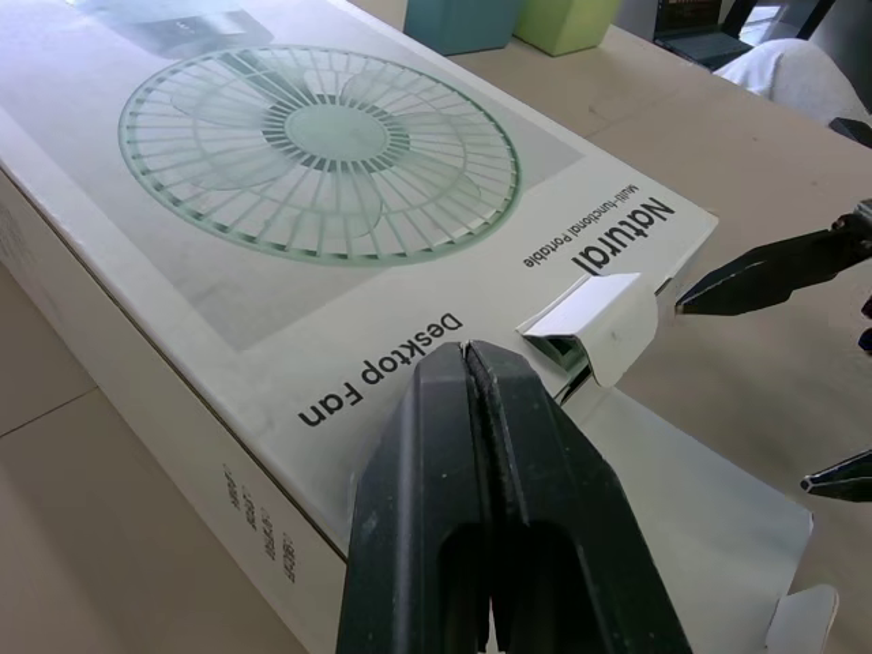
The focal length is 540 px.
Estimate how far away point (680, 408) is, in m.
0.224
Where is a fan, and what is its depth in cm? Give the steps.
Pixel: (319, 156)
Edges: (120, 124), (518, 186)
Size in the image = sqrt((518 - 120)^2 + (186 - 124)^2) = 403 px
Physical size: about 11.1 cm
Depth = focal length * physical size / size in the image = 540 * 11.1 / 403 = 14.9 cm
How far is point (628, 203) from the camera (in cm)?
16.6
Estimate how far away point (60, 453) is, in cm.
16.1
